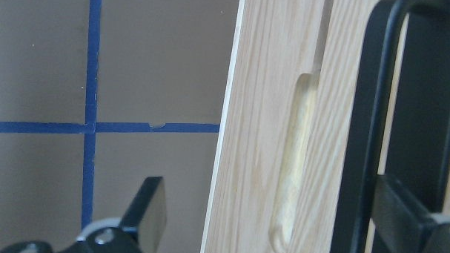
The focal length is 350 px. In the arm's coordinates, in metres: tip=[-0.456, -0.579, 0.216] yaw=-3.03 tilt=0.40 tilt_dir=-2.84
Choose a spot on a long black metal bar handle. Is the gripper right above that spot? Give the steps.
Long black metal bar handle: at (391, 10)
Going straight down, the gripper lands at: (178, 115)
Error right in the picture ≈ 0.034 m
Error up in the picture ≈ 0.076 m
Picture right, in the arm's axes = (cos(yaw), sin(yaw)) = (cos(-3.03), sin(-3.03)) = (-0.994, -0.111)
Picture up, in the arm's axes = (-sin(yaw), cos(yaw)) = (0.111, -0.994)
Move = error right × picture right + error up × picture up = 0.034 × (-0.994, -0.111) + 0.076 × (0.111, -0.994) = (-0.025, -0.079) m
Goal = tip + move = (-0.456, -0.579) + (-0.025, -0.079) = (-0.481, -0.658) m
Distance to move = √((-0.025)² + (-0.079)²) = 0.083 m
Lined up (within 0.02 m)? 0.083 ≥ 0.02, so no
